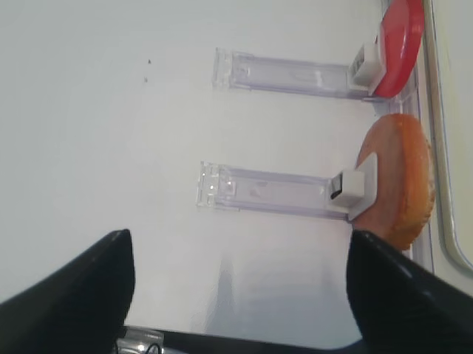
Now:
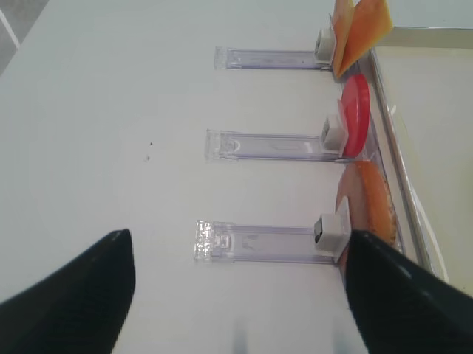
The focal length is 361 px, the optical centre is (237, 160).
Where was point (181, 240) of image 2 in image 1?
[182, 182]
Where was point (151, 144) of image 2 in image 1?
[149, 63]
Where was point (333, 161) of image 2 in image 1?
[360, 100]
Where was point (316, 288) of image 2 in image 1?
[326, 244]
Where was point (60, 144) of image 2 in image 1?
[43, 56]
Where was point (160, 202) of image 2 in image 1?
[160, 136]
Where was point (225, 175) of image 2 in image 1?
[235, 108]
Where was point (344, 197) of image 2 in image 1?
[373, 153]
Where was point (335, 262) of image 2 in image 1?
[349, 219]
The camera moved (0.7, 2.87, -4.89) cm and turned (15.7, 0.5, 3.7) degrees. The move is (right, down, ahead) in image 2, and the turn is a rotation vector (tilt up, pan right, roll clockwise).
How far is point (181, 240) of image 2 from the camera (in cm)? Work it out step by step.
In image 1: (182, 182)
Lens distortion: small
Without the rotation = (182, 182) rotated by (-15.7, -0.5, -3.7) degrees = (180, 290)
Disparity in y = 290 − 240 = 50 px
Pixels from centre = 290 − 160 = 130 px
Depth = (focal length × move down − pixels from centre × move ahead) / disparity = (361 × 2.87 − 130 × (-4.89)) / 50 = (1036.07 − (-635.7)) / 50 = 1671.77 / 50 = 33.4 cm
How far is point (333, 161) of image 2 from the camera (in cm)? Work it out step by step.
In image 1: (360, 100)
Lens distortion: small
Without the rotation = (360, 100) rotated by (-15.7, -0.5, -3.7) degrees = (354, 192)
Disparity in y = 192 − 161 = 31 px
Pixels from centre = 192 − 160 = 32 px
Depth = (focal length × move down − pixels from centre × move ahead) / disparity = (361 × 2.87 − 32 × (-4.89)) / 31 = (1036.07 − (-156.48)) / 31 = 1192.55 / 31 = 38.5 cm
